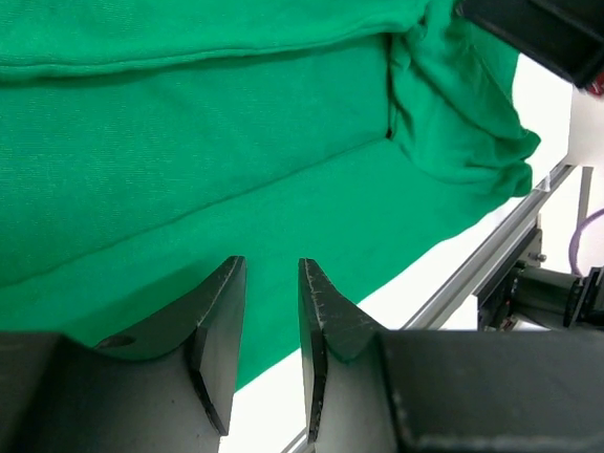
Query: What distance is the spot at pixel (199, 316) from the camera at in centimeters?
Result: ~9.0 cm
Query: Looking at this photo, what's the depth of the spot at pixel (316, 76) in centimeters?
Result: ~19.8 cm
Query: From where this photo was taken, how far away is the spot at pixel (181, 364) in centimeters?
Result: ~6.3 cm
Query: I want to know how far the spot at pixel (359, 265) is from the camera. In centimeters, please.
Result: ~24.6 cm
